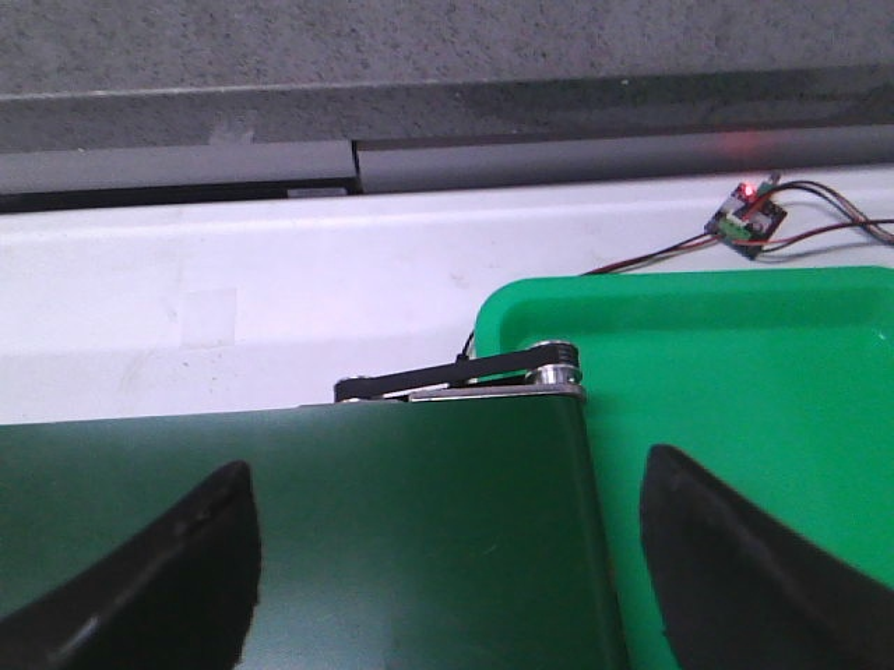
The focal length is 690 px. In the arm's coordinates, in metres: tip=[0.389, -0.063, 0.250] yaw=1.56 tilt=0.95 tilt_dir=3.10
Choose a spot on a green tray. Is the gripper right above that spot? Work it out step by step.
Green tray: at (756, 370)
Going straight down, the gripper lands at: (443, 657)
Offset right in the picture ≈ 0.175 m
Offset up in the picture ≈ 0.150 m
Picture right, in the arm's axes = (cos(yaw), sin(yaw)) = (cos(1.56), sin(1.56)) = (0.011, 1.000)
Picture up, in the arm's axes = (-sin(yaw), cos(yaw)) = (-1.000, 0.011)
Move = offset right · picture right + offset up · picture up = 0.175 · (0.011, 1.000) + 0.150 · (-1.000, 0.011) = (-0.148, 0.177) m
New position = tip + move = (0.389, -0.063) + (-0.148, 0.177) = (0.241, 0.114) m
Length of the move = √((-0.148)² + 0.177²) = 0.231 m
Lined up (within 0.02 m)? 0.231 ≥ 0.02, so no
